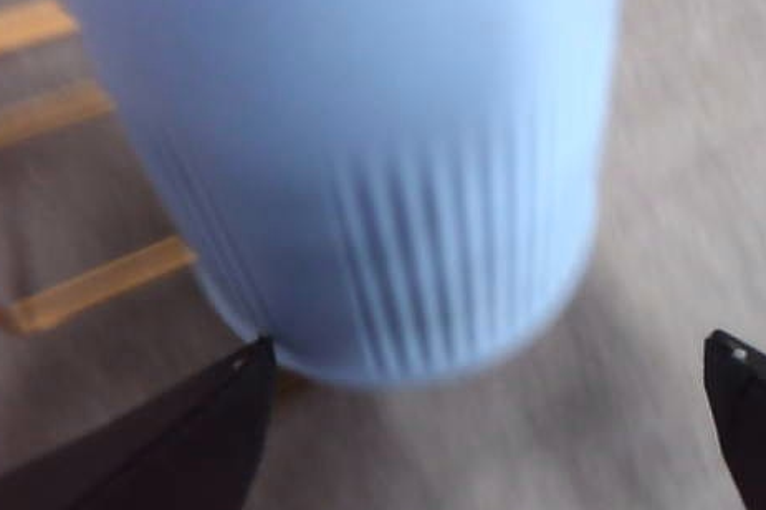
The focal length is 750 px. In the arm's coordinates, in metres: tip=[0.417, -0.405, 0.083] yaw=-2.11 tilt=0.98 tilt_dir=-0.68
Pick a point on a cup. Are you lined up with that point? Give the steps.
Cup: pixel (366, 91)
Where the gripper would land if lowered straight down: (437, 465)
Error right in the image ≈ -0.026 m
Error up in the image ≈ 0.011 m
Image right, in the arm's axes = (cos(yaw), sin(yaw)) = (cos(-2.11), sin(-2.11)) = (-0.513, -0.858)
Image up, in the arm's axes = (-sin(yaw), cos(yaw)) = (0.858, -0.513)
Move = error right * image right + error up * image up = -0.026 * (-0.513, -0.858) + 0.011 * (0.858, -0.513) = (0.023, 0.017) m
Target = tip + move = (0.417, -0.405) + (0.023, 0.017) = (0.440, -0.388) m
Length of the move = sqrt(0.023^2 + 0.017^2) = 0.029 m
Lined up (within 0.02 m)? 0.029 >= 0.02, so no
